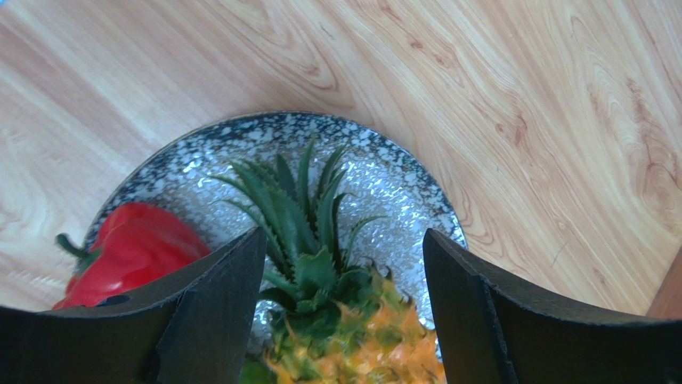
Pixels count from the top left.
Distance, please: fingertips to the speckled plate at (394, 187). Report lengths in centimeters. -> Distance is 11.3 centimetres.
